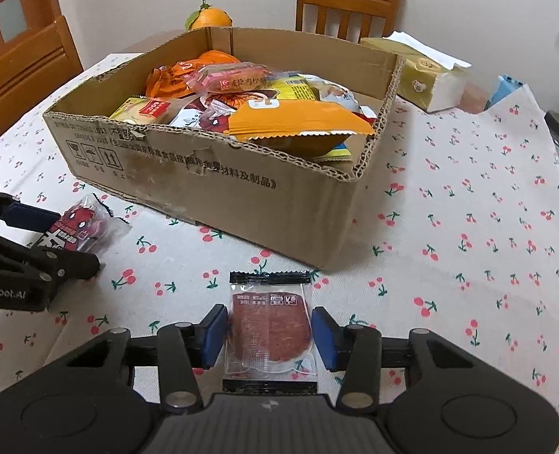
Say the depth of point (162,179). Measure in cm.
~17.4 cm.
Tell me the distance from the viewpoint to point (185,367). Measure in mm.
~68 mm.
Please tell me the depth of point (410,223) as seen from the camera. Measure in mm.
~209 mm.
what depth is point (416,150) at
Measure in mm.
~269 mm.
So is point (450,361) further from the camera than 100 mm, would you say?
No.
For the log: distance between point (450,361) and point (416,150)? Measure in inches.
~9.6 in.
